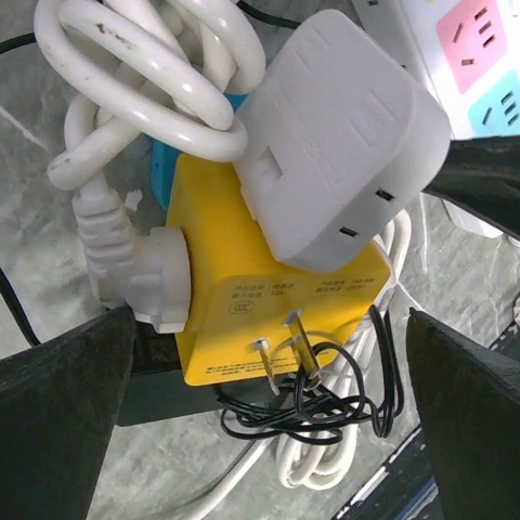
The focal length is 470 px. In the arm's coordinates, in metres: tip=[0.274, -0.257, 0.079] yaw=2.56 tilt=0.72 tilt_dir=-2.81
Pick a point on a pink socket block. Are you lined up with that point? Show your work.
Pink socket block: at (471, 29)
Where the gripper would land if lowered straight down: (267, 317)
Offset right in the image ≈ 0.112 m
Offset up in the image ≈ 0.094 m
Image right, in the arm's axes = (cos(yaw), sin(yaw)) = (cos(2.56), sin(2.56)) = (-0.836, 0.549)
Image up, in the arm's axes = (-sin(yaw), cos(yaw)) = (-0.549, -0.836)
Move = offset right × image right + offset up × image up = 0.112 × (-0.836, 0.549) + 0.094 × (-0.549, -0.836) = (-0.145, -0.017) m
New position = tip + move = (0.274, -0.257) + (-0.145, -0.017) = (0.129, -0.274) m
Distance to move = √((-0.145)² + (-0.017)²) = 0.146 m
Lined up (within 0.02 m)? 0.146 ≥ 0.02, so no
